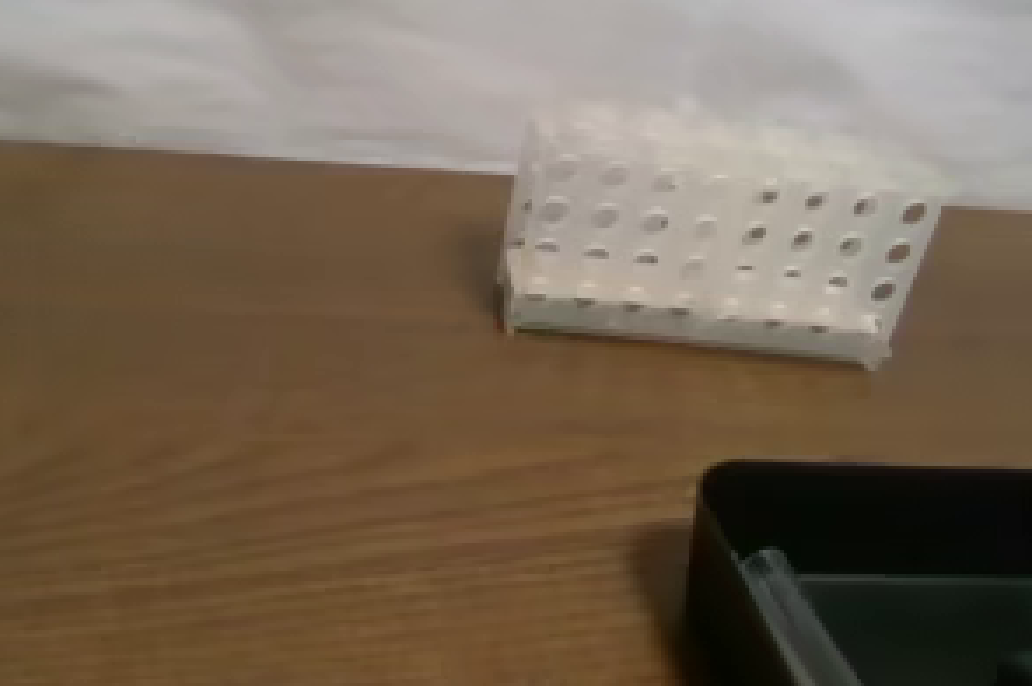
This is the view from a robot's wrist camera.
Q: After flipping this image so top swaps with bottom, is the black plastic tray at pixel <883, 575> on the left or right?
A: right
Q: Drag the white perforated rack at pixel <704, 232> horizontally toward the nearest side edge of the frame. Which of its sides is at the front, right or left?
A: right
